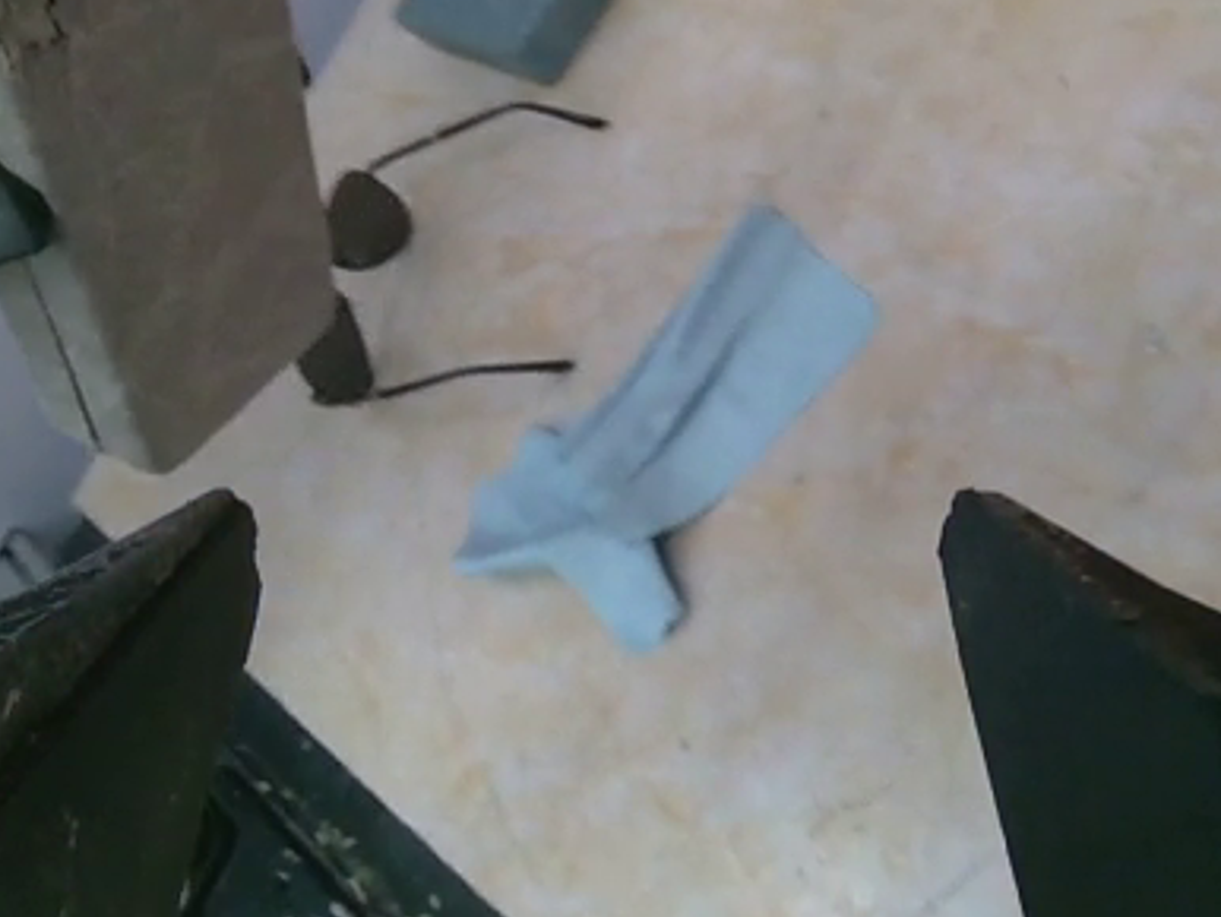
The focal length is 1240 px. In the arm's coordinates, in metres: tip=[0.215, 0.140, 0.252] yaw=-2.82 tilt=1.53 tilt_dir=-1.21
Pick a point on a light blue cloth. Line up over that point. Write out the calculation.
Light blue cloth: at (586, 501)
Going straight down, the gripper lands at: (1216, 894)
Gap right in the picture: about -0.198 m
Gap up in the picture: about 0.175 m
Picture right, in the arm's axes = (cos(yaw), sin(yaw)) = (cos(-2.82), sin(-2.82)) = (-0.949, -0.316)
Picture up, in the arm's axes = (-sin(yaw), cos(yaw)) = (0.316, -0.949)
Move = gap right * picture right + gap up * picture up = -0.198 * (-0.949, -0.316) + 0.175 * (0.316, -0.949) = (0.243, -0.104) m
New position = tip + move = (0.215, 0.140) + (0.243, -0.104) = (0.458, 0.036) m
Length of the move = sqrt(0.243^2 + (-0.104)^2) = 0.264 m
Lined up before the move (within 0.02 m)? 0.264 >= 0.02, so no
